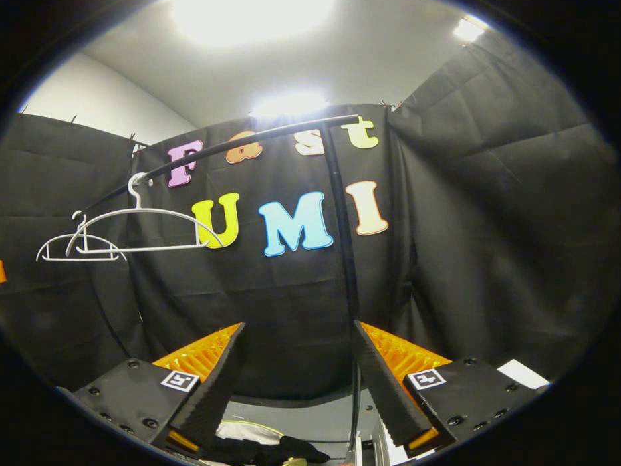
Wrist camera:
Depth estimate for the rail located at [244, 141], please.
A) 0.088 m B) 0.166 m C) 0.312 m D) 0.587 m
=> C) 0.312 m
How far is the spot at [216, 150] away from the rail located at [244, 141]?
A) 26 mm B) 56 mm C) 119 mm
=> B) 56 mm
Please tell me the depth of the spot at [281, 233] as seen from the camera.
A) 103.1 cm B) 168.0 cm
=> A) 103.1 cm
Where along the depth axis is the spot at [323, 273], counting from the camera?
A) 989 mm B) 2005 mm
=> A) 989 mm
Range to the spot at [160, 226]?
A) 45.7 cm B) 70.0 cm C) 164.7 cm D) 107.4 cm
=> D) 107.4 cm
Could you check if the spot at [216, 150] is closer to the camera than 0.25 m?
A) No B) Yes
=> A) No
